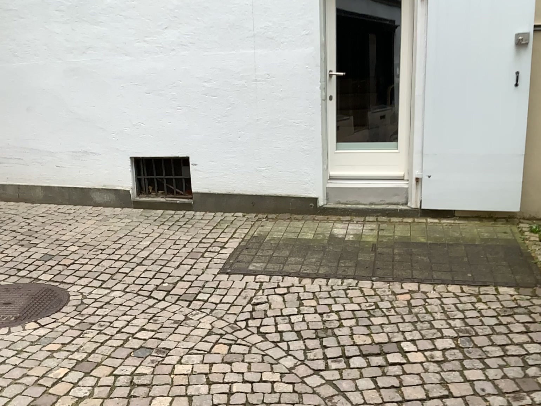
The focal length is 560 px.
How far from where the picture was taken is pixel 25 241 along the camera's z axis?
187 inches

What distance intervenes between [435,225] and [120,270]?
2550 mm

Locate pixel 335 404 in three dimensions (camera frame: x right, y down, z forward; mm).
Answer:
(292, 901, 2483)

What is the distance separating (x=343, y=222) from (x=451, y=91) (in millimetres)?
1380

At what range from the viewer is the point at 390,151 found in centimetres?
497

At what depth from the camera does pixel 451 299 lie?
11.2ft

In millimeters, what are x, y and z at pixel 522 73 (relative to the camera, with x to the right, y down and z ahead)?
(1965, -1012, 4390)

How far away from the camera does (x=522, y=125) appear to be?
4456mm

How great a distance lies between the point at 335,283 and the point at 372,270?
1.07ft

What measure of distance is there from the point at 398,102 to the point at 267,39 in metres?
1.27

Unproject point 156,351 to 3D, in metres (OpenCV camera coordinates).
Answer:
(-0.60, 0.79, 2.95)

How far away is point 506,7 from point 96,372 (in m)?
3.83

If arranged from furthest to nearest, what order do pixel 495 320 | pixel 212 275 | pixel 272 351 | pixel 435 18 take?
pixel 435 18 → pixel 212 275 → pixel 495 320 → pixel 272 351

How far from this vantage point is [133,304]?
355 cm

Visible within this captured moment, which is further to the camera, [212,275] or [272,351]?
[212,275]

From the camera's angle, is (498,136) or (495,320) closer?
(495,320)

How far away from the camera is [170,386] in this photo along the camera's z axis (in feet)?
8.59

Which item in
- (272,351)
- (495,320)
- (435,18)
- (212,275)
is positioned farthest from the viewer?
(435,18)

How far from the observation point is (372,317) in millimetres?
3262

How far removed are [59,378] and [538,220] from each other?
3.92m

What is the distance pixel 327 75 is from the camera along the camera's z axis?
489 cm

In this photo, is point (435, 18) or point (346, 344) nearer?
point (346, 344)

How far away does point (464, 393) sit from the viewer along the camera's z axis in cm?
251
